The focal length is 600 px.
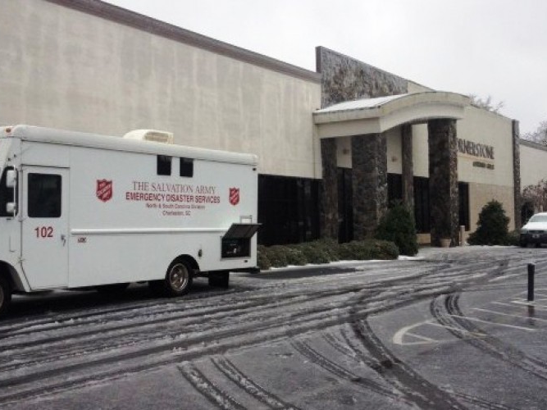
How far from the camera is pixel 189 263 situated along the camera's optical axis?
12636 mm

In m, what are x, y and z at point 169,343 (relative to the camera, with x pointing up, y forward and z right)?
(-1.80, 7.84, -1.35)

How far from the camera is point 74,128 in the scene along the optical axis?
16549 millimetres

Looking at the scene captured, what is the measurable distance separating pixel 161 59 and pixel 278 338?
1320 centimetres

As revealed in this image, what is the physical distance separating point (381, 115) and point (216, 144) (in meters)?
7.65

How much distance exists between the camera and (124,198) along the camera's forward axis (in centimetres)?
1121

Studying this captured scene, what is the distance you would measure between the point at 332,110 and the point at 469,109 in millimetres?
17175

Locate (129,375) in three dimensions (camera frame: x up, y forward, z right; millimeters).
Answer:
(-1780, 6326, -1501)

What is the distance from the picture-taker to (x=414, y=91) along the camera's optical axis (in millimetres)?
34982

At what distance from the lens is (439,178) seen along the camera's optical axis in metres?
32.1

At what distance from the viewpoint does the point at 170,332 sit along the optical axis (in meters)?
8.62

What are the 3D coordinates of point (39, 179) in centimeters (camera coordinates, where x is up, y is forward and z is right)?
(42, 995, -384)

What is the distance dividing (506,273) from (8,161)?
13874 mm

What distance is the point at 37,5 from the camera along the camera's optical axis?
15.8 meters

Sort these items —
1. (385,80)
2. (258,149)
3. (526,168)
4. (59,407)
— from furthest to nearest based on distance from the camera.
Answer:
(526,168)
(385,80)
(258,149)
(59,407)

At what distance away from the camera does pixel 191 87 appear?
20.2 metres

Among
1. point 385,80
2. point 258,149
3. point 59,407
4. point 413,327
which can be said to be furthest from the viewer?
point 385,80

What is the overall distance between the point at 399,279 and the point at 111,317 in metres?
8.57

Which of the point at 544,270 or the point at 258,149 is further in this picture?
the point at 258,149

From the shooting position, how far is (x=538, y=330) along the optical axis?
8953 mm

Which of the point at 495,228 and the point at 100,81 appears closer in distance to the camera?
the point at 100,81

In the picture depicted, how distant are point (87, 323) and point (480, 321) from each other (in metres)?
6.20
